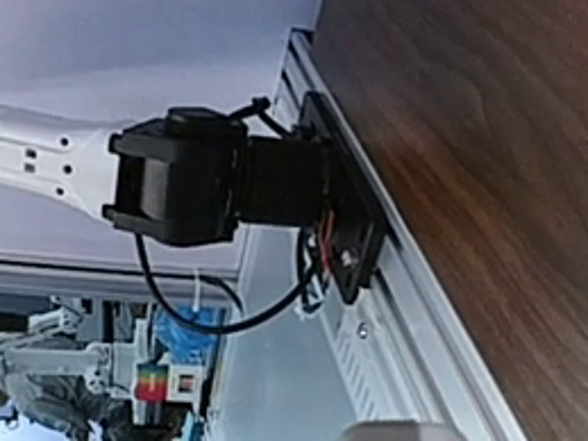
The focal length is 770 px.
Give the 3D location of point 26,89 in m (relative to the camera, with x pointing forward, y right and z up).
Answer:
(0.682, -0.251, 0.118)

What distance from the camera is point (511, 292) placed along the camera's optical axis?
12.75 inches

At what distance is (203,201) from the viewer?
493 millimetres

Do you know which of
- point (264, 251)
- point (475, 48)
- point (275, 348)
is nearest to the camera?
point (475, 48)

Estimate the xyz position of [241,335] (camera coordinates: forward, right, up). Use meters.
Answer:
(0.809, -0.056, -0.121)

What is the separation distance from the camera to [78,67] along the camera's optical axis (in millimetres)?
683

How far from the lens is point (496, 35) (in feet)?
1.147

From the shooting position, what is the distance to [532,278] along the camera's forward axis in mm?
308

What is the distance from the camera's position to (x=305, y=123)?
611 millimetres

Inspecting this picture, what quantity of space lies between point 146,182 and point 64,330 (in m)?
0.982

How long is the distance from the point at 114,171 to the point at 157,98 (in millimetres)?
242

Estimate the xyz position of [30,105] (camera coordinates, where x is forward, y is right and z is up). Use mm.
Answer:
(694, -250, 105)

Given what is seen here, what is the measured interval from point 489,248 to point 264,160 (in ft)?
0.699

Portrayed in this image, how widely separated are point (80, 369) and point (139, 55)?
88.4cm

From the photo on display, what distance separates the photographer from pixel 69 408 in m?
3.226

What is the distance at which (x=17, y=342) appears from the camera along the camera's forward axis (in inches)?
54.31

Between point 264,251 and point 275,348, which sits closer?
point 275,348

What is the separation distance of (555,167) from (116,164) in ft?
0.939

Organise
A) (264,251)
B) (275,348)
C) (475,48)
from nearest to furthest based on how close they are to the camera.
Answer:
1. (475,48)
2. (275,348)
3. (264,251)

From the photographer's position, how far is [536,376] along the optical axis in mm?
300

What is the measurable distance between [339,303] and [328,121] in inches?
5.36
